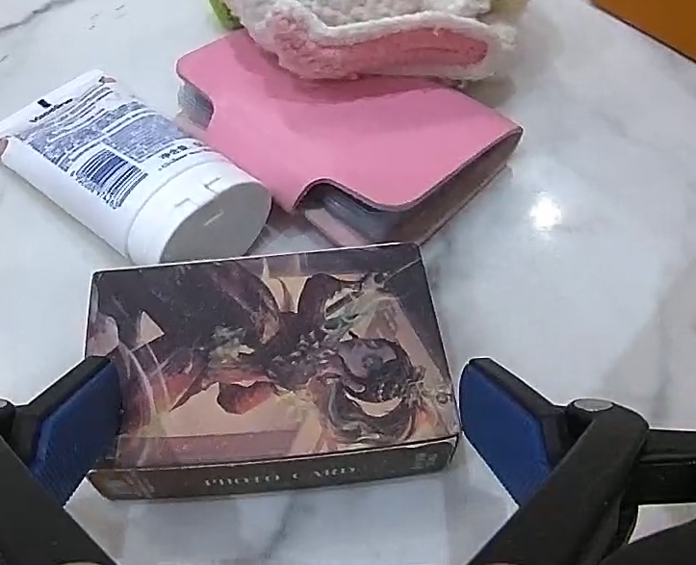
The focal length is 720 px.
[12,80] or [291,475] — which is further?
[12,80]

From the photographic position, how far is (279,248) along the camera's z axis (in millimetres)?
206

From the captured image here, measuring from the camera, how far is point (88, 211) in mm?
195

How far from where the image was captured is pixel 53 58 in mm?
263

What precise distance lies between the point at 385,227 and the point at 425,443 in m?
0.070

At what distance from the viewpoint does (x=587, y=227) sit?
21.2 centimetres

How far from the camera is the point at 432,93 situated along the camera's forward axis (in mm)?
224

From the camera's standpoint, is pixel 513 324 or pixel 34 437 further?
pixel 513 324

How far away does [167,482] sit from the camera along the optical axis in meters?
0.153

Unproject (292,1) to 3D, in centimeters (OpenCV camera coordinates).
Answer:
(-1.6, -8.1, 19.5)

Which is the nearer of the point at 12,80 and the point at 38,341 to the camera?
the point at 38,341

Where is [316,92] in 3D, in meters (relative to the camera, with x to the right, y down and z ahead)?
(-0.010, -0.059, 0.218)

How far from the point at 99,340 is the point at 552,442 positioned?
107 mm

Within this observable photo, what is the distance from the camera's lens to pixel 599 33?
0.278 metres

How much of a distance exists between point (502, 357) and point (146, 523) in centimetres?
9.8

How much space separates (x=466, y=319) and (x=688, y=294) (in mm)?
70

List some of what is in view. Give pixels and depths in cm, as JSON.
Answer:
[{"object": "pink card wallet", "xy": [360, 154], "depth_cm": 20.2}, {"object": "white squeeze tube", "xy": [129, 173], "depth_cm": 19.3}, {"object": "dark illustrated photo-card box", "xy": [273, 356], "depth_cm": 16.2}]

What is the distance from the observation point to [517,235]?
0.209 metres
